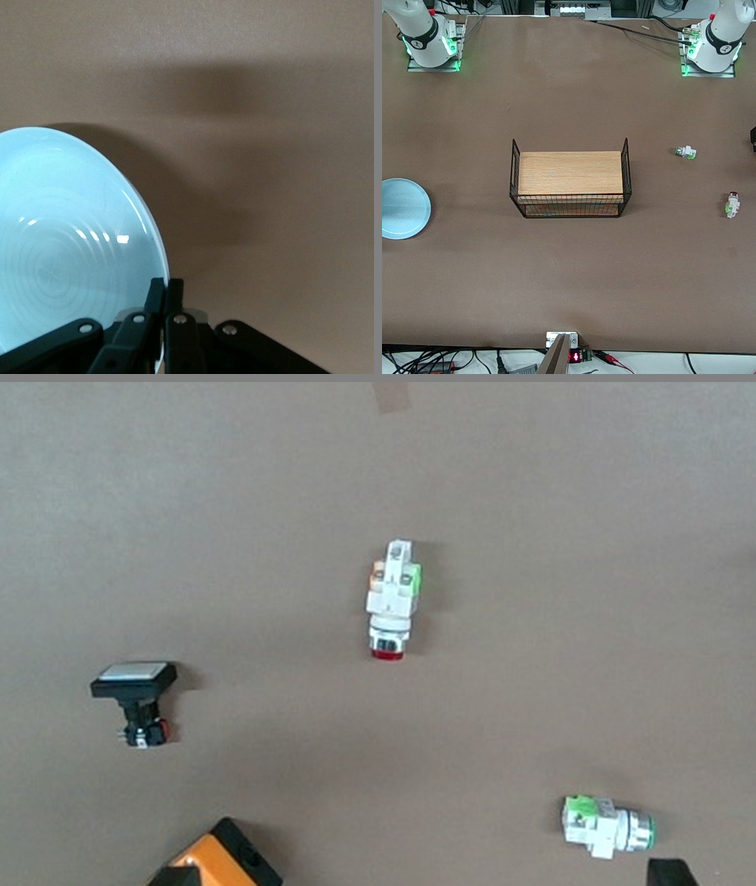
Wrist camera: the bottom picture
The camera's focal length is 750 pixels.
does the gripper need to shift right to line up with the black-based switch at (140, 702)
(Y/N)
N.
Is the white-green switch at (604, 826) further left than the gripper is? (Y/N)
N.
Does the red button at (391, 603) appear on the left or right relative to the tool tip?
Left, that's it.
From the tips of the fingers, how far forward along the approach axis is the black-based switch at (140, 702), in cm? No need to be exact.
37 centimeters.
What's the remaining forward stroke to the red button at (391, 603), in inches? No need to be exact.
14 inches more.
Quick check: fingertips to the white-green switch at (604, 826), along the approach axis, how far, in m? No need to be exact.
0.35 meters forward.
